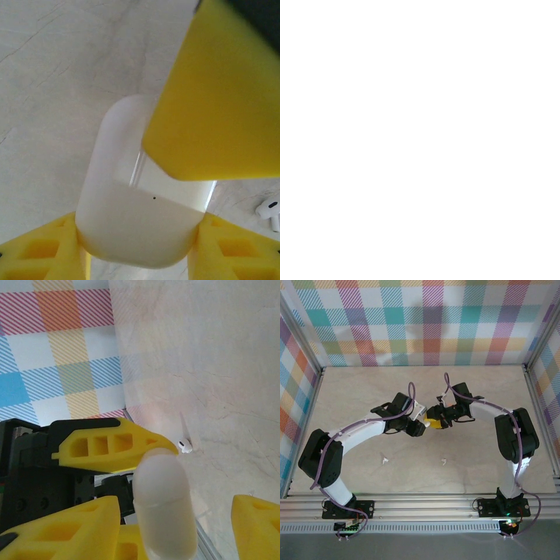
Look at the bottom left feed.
The straight-line distance between the gripper tips and the case at (162, 507) is 6 mm.
The straight-line distance between the gripper tips and the earbud at (186, 447) is 232 mm.
